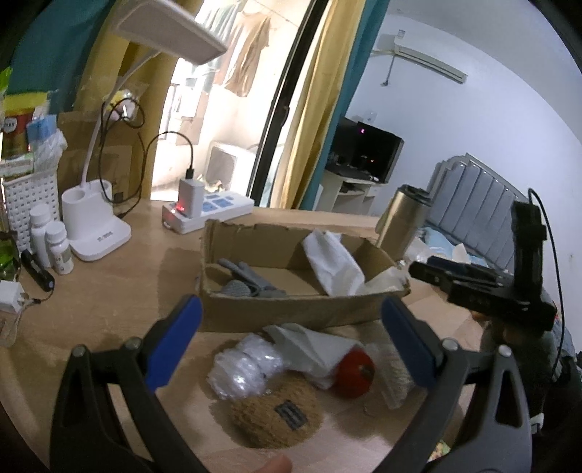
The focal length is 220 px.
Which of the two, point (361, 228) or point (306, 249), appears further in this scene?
point (361, 228)

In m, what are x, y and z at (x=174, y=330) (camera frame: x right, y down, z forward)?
(-0.048, 0.041, 0.079)

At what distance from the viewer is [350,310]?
0.239 metres

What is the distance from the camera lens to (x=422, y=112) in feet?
5.399

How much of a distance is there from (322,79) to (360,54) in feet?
2.820

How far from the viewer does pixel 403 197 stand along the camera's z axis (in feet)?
1.351

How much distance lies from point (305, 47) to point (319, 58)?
0.287 meters

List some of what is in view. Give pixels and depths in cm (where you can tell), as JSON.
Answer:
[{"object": "brown fuzzy round toy", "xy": [276, 411], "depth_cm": 12.9}, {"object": "power strip", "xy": [211, 213], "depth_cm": 37.4}, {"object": "white basket", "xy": [29, 200]}, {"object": "red soft ball", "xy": [354, 369], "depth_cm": 17.8}, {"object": "grey-white cloth", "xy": [313, 345], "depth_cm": 18.4}, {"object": "low cardboard box", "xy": [291, 309], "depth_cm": 20.1}]

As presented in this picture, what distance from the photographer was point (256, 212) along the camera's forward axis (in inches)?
19.55

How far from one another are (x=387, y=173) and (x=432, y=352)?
1.955 meters

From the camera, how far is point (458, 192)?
1675 mm

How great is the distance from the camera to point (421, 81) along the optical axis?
5.022 ft

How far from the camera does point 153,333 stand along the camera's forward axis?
0.071m

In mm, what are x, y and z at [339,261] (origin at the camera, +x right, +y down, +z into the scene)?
(73, 38, 317)

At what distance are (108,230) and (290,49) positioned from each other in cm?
132.6

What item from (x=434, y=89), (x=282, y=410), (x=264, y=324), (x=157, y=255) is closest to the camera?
(x=282, y=410)

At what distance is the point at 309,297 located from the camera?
7.78 inches

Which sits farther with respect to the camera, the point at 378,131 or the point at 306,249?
the point at 378,131
